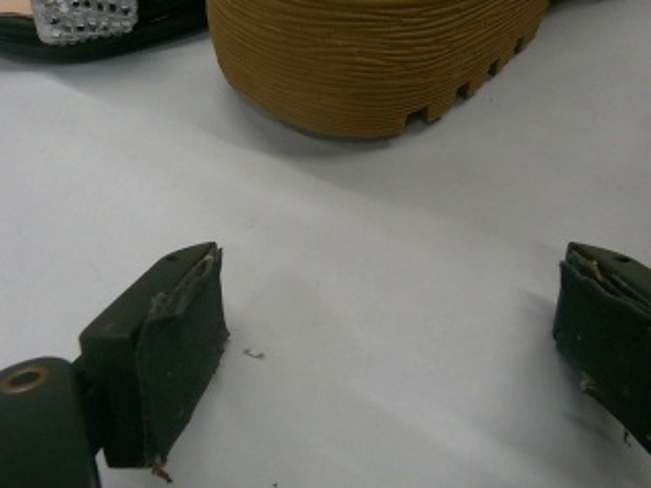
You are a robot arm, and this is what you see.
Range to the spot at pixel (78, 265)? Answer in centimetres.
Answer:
Roughly 12.0cm from the viewpoint.
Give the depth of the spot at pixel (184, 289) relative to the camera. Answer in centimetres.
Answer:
Roughly 7.5cm.
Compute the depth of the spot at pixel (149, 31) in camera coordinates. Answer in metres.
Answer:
It's about 0.169m away.
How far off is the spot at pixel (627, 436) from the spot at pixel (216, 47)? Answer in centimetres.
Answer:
I'd say 14.9cm.
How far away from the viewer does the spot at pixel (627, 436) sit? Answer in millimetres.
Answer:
Somewhere near 87mm.
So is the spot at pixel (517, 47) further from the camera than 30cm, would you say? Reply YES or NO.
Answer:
NO.
